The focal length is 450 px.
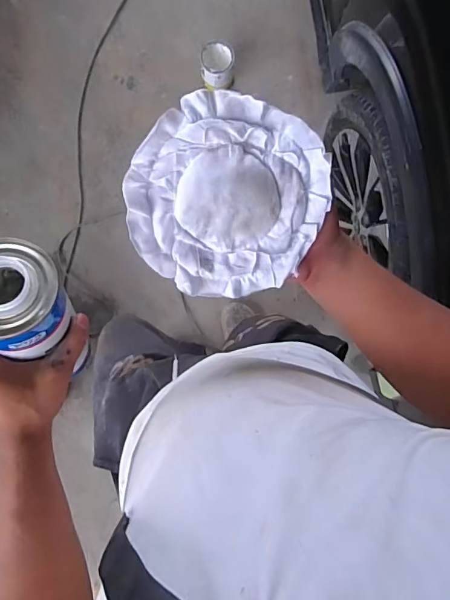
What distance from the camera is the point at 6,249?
1.195ft

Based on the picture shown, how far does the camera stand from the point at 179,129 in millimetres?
365

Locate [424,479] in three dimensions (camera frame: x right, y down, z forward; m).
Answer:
(0.107, 0.097, 0.243)

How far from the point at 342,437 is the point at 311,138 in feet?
0.752

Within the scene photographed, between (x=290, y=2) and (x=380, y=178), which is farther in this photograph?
(x=290, y=2)

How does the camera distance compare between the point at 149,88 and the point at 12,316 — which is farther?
the point at 149,88

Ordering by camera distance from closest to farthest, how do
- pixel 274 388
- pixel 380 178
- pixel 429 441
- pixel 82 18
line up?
1. pixel 429 441
2. pixel 274 388
3. pixel 380 178
4. pixel 82 18

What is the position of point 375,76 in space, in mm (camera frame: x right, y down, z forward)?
(262, -389, 787)

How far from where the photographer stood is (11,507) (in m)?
0.392

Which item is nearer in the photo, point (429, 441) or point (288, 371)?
point (429, 441)

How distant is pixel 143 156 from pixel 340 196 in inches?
36.75

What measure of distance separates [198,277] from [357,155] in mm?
779

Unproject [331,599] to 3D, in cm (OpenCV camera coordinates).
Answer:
(4.9, 13.8, 20.8)

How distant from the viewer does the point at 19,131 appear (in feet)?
4.622

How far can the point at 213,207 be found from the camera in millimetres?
364

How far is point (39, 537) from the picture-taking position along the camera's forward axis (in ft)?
1.302

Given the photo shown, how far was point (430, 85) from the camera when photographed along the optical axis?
0.650m

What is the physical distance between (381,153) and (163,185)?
66.0 cm

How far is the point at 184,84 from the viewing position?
1.443 metres

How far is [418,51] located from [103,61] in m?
1.055

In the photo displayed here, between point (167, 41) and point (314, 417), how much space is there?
1434 mm

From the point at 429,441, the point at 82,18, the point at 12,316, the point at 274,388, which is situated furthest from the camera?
the point at 82,18

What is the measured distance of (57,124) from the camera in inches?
55.57
